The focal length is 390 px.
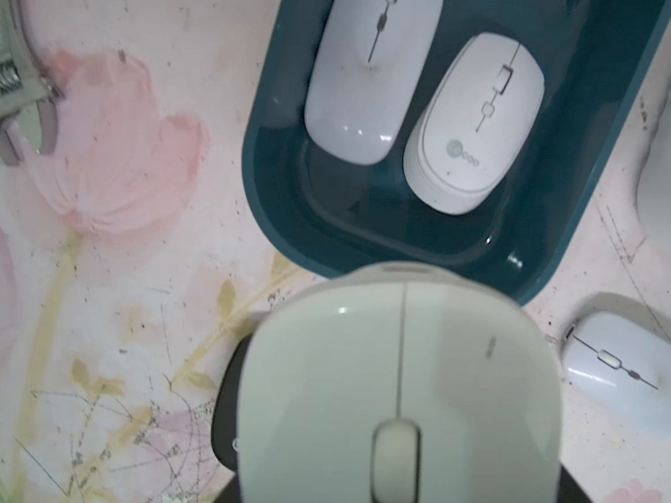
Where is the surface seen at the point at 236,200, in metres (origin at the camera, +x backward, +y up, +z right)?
(-0.262, 0.031, -0.061)

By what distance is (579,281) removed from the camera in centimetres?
24.3

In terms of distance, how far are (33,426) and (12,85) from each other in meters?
0.214

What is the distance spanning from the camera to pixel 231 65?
0.810 ft

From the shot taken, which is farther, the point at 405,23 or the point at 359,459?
the point at 405,23

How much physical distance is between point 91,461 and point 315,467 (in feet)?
1.049

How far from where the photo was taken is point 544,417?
0.060m

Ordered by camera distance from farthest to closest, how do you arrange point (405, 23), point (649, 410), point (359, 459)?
point (649, 410)
point (405, 23)
point (359, 459)

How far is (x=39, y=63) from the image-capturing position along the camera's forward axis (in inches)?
10.24

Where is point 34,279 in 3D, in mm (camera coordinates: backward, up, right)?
(-289, -17, -193)

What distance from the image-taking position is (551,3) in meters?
0.213

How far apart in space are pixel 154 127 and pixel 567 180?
244mm

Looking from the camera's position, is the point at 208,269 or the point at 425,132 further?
the point at 208,269

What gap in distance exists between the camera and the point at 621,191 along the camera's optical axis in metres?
0.229

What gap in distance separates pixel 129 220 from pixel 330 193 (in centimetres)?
13.0

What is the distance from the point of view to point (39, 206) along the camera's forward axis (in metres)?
0.278

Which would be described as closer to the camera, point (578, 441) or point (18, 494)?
point (578, 441)

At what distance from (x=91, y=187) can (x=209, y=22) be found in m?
0.122

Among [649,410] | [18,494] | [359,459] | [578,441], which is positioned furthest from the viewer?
[18,494]

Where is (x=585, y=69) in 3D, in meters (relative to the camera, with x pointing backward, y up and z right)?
(-0.196, 0.095, 0.140)

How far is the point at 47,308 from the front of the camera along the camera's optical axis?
11.48 inches

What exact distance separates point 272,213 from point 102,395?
0.645 feet

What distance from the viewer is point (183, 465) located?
30.4 centimetres
